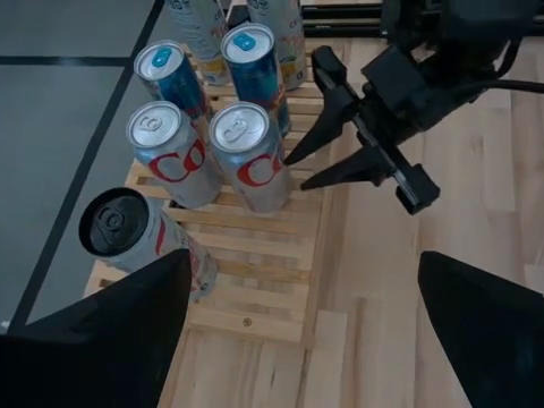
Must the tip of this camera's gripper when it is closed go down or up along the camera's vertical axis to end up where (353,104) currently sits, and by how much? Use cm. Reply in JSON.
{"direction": "up", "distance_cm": 11.1}

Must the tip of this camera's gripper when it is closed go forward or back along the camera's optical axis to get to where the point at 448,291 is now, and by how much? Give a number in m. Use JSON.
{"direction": "back", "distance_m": 0.018}

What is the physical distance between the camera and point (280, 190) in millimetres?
386

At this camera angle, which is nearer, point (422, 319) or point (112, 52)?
point (422, 319)

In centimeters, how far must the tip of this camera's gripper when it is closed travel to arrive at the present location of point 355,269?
45.0

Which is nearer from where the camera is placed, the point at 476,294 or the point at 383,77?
the point at 476,294

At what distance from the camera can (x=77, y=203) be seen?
5.904ft

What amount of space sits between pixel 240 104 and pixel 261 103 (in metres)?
0.056

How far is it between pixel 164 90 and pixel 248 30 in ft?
0.328

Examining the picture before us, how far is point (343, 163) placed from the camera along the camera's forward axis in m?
0.334

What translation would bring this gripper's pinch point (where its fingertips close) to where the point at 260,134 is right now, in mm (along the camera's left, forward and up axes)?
(23, 207, 80)

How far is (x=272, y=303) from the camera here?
1.221 feet

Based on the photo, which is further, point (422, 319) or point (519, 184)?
point (519, 184)

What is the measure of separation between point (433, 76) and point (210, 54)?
0.277m

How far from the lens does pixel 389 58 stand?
0.289 metres

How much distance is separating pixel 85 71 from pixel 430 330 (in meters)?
2.394

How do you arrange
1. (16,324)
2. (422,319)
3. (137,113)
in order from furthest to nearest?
(16,324) > (422,319) > (137,113)

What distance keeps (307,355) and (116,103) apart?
6.438ft

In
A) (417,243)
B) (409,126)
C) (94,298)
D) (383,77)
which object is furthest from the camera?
(417,243)

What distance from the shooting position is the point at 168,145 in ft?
1.079

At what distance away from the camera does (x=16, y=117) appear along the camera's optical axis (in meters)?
2.158

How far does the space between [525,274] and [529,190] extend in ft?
0.434

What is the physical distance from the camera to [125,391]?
68mm

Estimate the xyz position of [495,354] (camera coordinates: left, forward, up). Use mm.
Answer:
(-47, 75, -32)

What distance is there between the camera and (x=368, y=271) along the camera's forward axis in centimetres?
53.3

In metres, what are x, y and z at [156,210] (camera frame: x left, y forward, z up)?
(0.084, 0.270, -0.005)

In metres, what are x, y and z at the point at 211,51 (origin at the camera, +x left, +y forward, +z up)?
(0.074, 0.455, 0.188)
